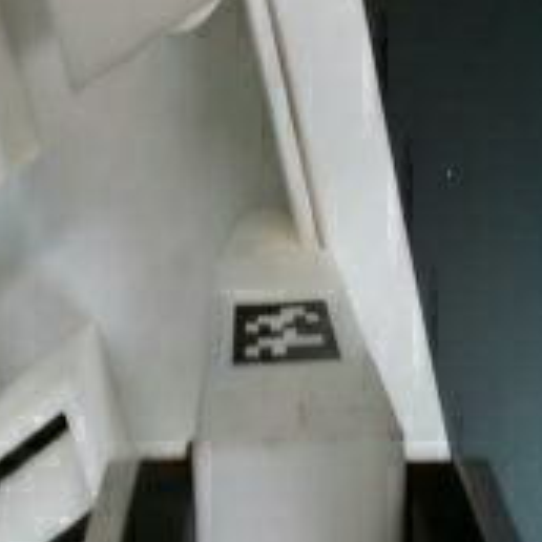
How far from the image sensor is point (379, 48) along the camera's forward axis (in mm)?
150

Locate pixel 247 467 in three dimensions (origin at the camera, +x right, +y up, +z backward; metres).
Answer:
(-0.003, -0.015, -0.068)

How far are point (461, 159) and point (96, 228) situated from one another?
0.371 ft

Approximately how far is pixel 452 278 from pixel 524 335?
0.03m

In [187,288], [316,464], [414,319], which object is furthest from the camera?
[187,288]

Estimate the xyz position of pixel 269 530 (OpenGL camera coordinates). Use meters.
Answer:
(0.000, -0.020, -0.070)

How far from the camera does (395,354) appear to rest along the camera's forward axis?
13.2 centimetres

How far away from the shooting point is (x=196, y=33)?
14.0 centimetres

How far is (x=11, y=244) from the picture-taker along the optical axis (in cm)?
14.4

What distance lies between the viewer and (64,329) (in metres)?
0.15

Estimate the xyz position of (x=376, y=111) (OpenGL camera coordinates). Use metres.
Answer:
(0.026, 0.022, -0.122)

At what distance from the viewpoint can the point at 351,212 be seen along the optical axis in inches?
4.96

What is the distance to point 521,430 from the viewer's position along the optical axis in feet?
0.57

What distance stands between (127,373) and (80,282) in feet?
0.07

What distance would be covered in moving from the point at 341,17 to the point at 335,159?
0.02 meters

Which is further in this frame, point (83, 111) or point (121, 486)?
point (83, 111)

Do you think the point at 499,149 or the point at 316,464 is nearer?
the point at 316,464

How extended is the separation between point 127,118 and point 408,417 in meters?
0.09

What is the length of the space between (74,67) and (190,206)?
0.290 ft

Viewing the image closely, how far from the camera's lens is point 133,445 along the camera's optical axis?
15.7 centimetres

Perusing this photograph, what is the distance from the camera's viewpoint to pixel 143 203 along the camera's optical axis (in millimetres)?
146

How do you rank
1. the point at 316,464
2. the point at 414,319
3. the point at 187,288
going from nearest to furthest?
the point at 316,464 → the point at 414,319 → the point at 187,288
